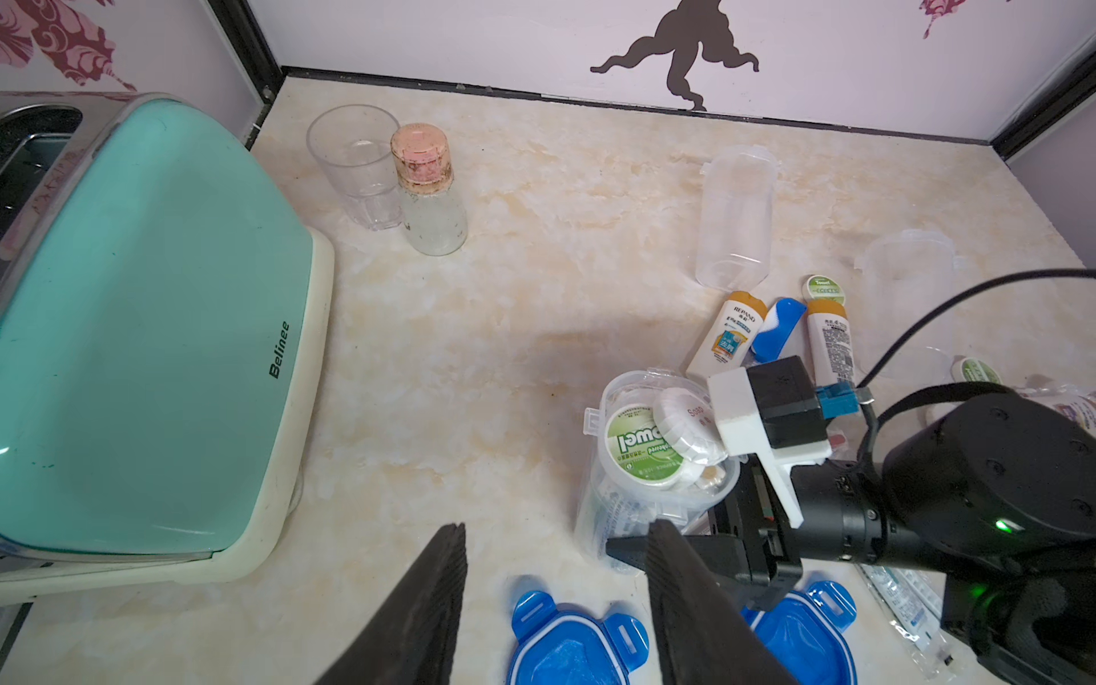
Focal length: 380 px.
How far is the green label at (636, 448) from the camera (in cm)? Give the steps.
True span ≈ 2.8 cm
Edges: (616, 461), (660, 434)
Span in the image = √((660 − 616)² + (461 − 434)²) = 52 px
Depth = focal length × true span / span in the image = 380 × 2.8 / 52 = 20.5 cm
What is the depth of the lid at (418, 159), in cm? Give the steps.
True span ≈ 4.5 cm
Edges: (395, 164), (449, 153)
Span in the image = √((449 − 395)² + (164 − 153)²) = 55 px
Depth = focal length × true span / span in the image = 380 × 4.5 / 55 = 31.1 cm
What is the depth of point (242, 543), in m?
0.254
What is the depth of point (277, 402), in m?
0.286
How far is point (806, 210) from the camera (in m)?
0.516
